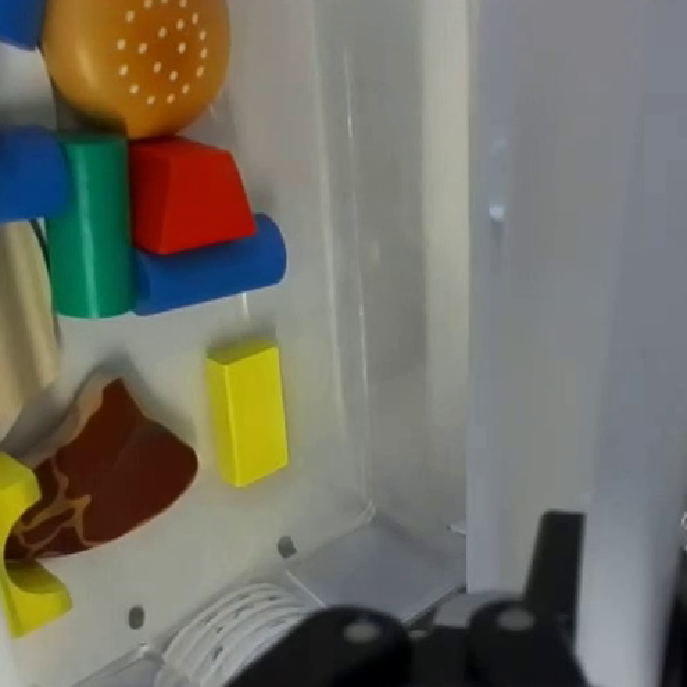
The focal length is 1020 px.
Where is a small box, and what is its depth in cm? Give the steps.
Position in the image: (249, 419)
Edges: (241, 342), (253, 480)
Apparent span = sqrt((253 - 241)**2 + (480 - 342)**2) = 139 px
Real span ~ 6.2 cm
Depth = focal length * real span / apparent span = 1020 * 6.2 / 139 = 45.5 cm
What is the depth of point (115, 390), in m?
0.393
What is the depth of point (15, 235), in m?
0.348
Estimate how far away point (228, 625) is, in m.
0.482
